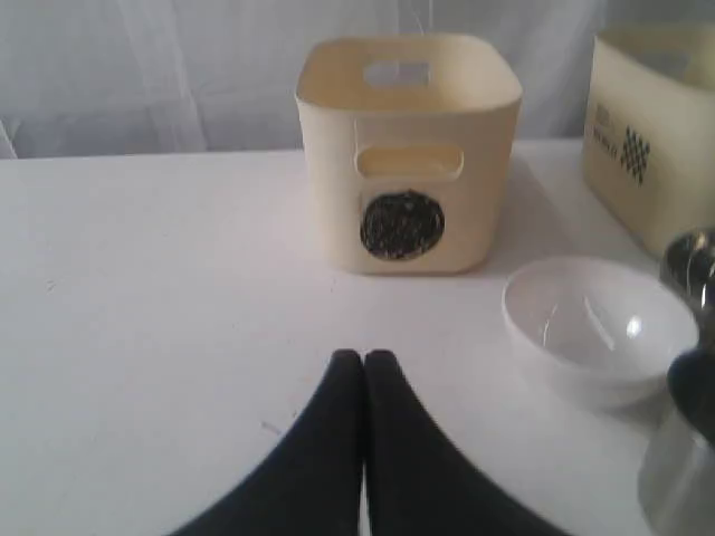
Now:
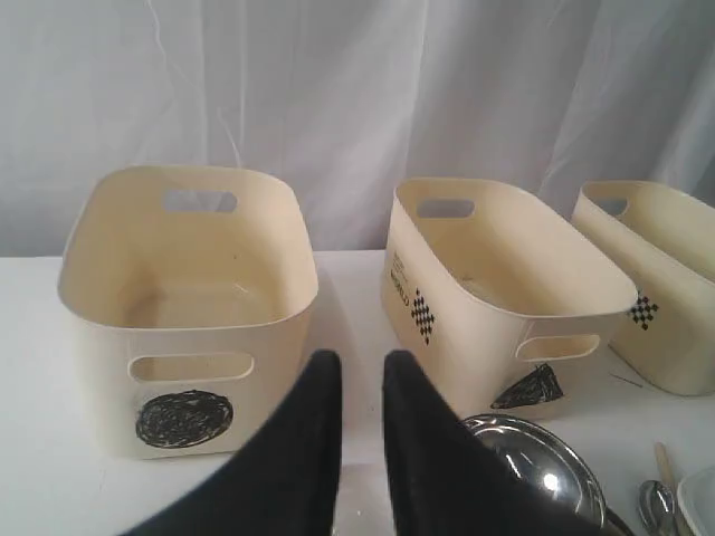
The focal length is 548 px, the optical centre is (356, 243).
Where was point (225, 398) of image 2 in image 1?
[436, 203]
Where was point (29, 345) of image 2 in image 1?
[263, 202]
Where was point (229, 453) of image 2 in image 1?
[440, 273]
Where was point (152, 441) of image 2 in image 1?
[374, 249]
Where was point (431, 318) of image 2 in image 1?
[646, 149]
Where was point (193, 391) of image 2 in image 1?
[409, 192]
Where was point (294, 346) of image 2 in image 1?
[502, 151]
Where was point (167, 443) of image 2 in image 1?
[386, 254]
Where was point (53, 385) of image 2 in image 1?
[285, 225]
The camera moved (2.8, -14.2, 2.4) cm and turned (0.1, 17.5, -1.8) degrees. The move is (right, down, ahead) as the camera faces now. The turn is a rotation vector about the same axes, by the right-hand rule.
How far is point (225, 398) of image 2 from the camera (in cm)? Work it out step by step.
Same point in image 1: (436, 203)
Lens distortion: small
Corrected for the turn = (436, 203) rotated by (-0.1, -17.5, 1.8) degrees = (269, 204)
Parallax in y = 204 - 398 = -194 px
Pixels from centre = 204 - 243 = -39 px
Depth = (focal length * move down - pixels from centre * move ahead) / parallax = (548 * (-14.2) - (-39) * 2.4) / (-194) = (-7781.6 - (-93.6)) / (-194) = -7688 / (-194) = 39.6 cm
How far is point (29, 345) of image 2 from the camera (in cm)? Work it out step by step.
Same point in image 1: (263, 202)
Lens distortion: small
Corrected for the turn = (263, 202) rotated by (-0.1, -17.5, 1.8) degrees = (77, 193)
Parallax in y = 193 - 345 = -152 px
Pixels from centre = 193 - 243 = -50 px
Depth = (focal length * move down - pixels from centre * move ahead) / parallax = (548 * (-14.2) - (-50) * 2.4) / (-152) = (-7781.6 - (-120)) / (-152) = -7661.6 / (-152) = 50.4 cm
